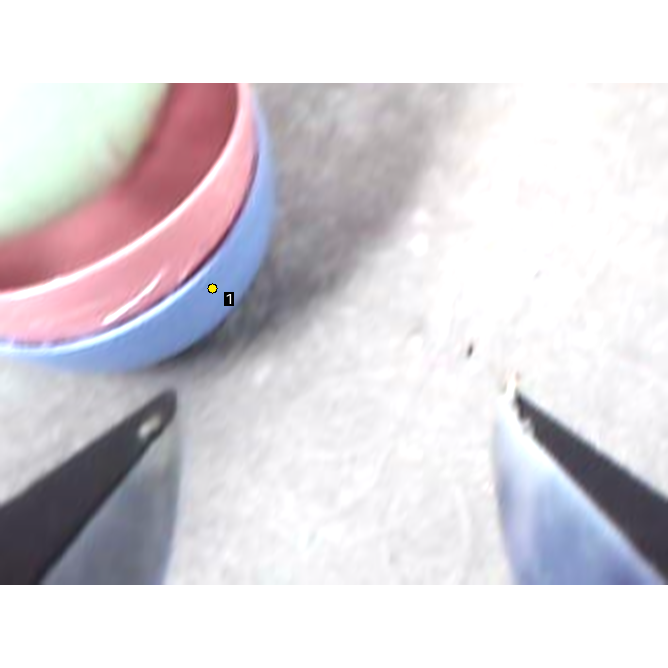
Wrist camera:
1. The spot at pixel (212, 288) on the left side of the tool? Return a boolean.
true
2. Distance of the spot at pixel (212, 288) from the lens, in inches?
13.0 in or so.
